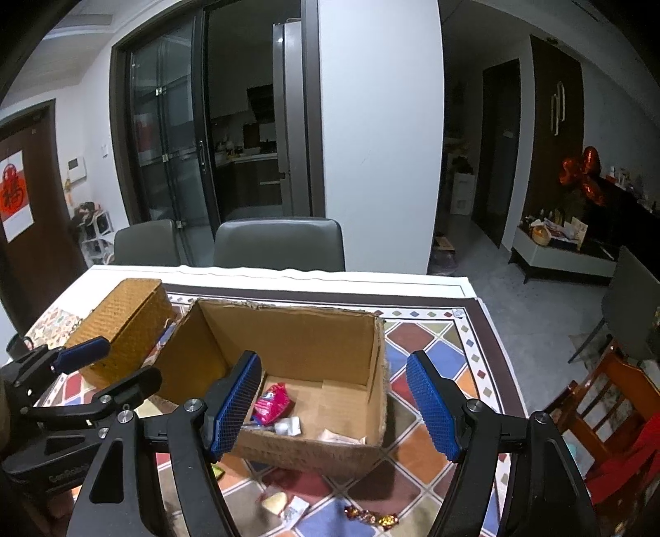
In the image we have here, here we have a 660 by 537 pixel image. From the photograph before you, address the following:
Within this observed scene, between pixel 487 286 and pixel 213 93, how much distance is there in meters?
4.015

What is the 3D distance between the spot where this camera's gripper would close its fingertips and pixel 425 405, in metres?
0.054

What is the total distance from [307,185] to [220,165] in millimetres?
2295

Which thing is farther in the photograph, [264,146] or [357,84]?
[264,146]

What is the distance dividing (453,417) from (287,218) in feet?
2.140

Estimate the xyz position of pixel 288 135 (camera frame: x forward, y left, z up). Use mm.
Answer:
(1282, 267, 866)

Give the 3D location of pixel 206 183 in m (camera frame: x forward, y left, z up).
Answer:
(1.352, 0.790, 0.626)

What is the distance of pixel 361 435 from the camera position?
0.284 meters

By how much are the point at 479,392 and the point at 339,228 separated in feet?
1.597

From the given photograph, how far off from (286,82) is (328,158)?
22.54 inches

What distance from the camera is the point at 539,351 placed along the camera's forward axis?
1.170m

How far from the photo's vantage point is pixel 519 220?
185.0cm

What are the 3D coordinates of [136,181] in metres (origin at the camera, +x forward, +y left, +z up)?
(1.371, 1.487, 0.775)

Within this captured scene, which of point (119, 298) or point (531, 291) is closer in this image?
point (119, 298)

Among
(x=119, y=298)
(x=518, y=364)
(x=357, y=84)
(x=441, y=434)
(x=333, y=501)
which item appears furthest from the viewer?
(x=518, y=364)

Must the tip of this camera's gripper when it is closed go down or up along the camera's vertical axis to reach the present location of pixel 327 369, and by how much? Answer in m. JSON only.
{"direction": "down", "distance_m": 0.079}

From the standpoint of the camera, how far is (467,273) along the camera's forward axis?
6.267 ft

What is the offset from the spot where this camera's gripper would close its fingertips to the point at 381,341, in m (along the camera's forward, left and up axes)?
(0.109, -0.044, -0.019)

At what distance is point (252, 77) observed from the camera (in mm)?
2386

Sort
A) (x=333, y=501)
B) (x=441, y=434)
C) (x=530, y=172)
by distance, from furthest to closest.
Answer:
(x=530, y=172)
(x=333, y=501)
(x=441, y=434)

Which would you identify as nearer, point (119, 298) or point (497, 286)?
point (119, 298)

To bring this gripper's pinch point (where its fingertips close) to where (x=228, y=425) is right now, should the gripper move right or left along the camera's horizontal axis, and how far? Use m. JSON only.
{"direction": "left", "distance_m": 0.039}

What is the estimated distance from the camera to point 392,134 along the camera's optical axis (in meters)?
1.035

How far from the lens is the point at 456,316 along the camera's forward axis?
0.472 metres

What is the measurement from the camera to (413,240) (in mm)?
1339

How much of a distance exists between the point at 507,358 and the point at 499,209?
2.600 meters

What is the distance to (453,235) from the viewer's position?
252.8 cm
